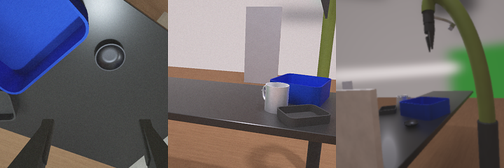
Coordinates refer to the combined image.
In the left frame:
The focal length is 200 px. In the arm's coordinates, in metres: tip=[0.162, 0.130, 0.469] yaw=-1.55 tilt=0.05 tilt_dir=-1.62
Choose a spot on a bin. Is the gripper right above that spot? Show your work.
Bin: pixel (28, 39)
Where the gripper would land: (87, 0)
Gap right in the picture ≈ -0.149 m
Gap up in the picture ≈ -0.088 m
Picture right, in the arm's axes = (cos(yaw), sin(yaw)) = (cos(-1.55), sin(-1.55)) = (0.021, -1.000)
Picture up, in the arm's axes = (-sin(yaw), cos(yaw)) = (1.000, 0.021)
Move = gap right × picture right + gap up × picture up = -0.149 × (0.021, -1.000) + (-0.088) × (1.000, 0.021) = (-0.091, 0.147) m
Target = tip + move = (0.162, 0.130) + (-0.091, 0.147) = (0.071, 0.277) m
Distance to move = √((-0.091)² + 0.147²) = 0.173 m
Lined up (within 0.02 m)? 0.173 ≥ 0.02, so no
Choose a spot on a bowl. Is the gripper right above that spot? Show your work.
Bowl: pixel (110, 57)
Where the gripper would land: (87, 0)
Gap right in the picture ≈ 0.059 m
Gap up in the picture ≈ -0.144 m
Picture right, in the arm's axes = (cos(yaw), sin(yaw)) = (cos(-1.55), sin(-1.55)) = (0.021, -1.000)
Picture up, in the arm's axes = (-sin(yaw), cos(yaw)) = (1.000, 0.021)
Move = gap right × picture right + gap up × picture up = 0.059 × (0.021, -1.000) + (-0.144) × (1.000, 0.021) = (-0.143, -0.062) m
Target = tip + move = (0.162, 0.130) + (-0.143, -0.062) = (0.019, 0.068) m
Distance to move = √((-0.143)² + (-0.062)²) = 0.156 m
Lined up (within 0.02 m)? 0.156 ≥ 0.02, so no
